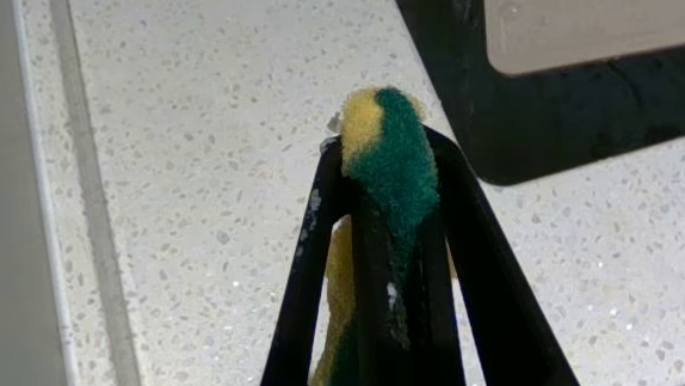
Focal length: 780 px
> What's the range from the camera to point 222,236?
About 33 cm.
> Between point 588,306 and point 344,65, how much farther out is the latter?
About 5 cm.
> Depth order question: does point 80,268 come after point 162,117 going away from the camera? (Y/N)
N.
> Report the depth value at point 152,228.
About 33 cm.
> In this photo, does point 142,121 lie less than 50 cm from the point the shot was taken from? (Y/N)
Y.
